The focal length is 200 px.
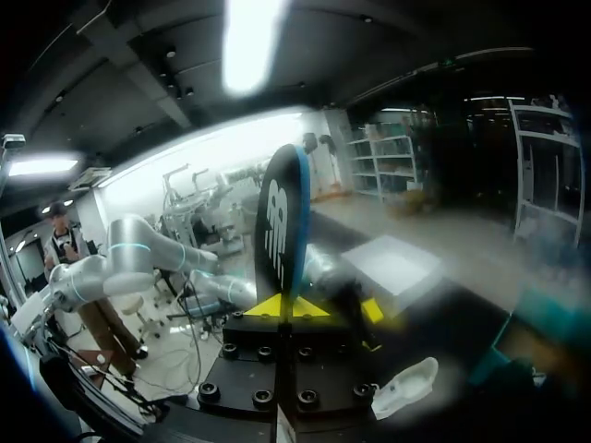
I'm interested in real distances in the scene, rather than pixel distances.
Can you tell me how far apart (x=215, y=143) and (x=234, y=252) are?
2.563 m

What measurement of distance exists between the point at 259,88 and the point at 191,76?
5.986 feet

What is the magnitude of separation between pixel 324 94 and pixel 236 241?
446.6 cm

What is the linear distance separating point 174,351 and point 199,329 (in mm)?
391

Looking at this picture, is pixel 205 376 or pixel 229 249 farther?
pixel 229 249

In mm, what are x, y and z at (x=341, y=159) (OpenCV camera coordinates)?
(1398, -1747, 4956)

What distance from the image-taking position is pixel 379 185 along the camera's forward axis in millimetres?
4142

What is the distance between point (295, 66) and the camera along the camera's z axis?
9.912ft

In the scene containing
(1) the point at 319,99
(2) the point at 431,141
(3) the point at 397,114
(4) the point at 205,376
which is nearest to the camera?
(4) the point at 205,376

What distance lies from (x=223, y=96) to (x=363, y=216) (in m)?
4.082

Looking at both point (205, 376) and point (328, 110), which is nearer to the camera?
point (205, 376)

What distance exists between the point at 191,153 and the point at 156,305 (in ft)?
10.903

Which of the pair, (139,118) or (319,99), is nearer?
(139,118)

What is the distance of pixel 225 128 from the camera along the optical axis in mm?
4070

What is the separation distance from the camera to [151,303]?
2.264 metres

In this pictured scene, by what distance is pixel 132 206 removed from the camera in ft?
11.966

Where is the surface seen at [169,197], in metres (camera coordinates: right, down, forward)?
(-1.261, -0.281, 1.763)

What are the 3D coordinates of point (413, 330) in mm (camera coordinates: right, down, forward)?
(391, 338, 455)

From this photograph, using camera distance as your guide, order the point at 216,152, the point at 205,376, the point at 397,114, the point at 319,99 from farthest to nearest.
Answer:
the point at 319,99 → the point at 216,152 → the point at 397,114 → the point at 205,376

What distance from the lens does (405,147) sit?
291.1cm

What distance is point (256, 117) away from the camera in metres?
4.199

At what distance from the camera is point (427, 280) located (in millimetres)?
551

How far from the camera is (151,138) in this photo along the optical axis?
3.633 metres
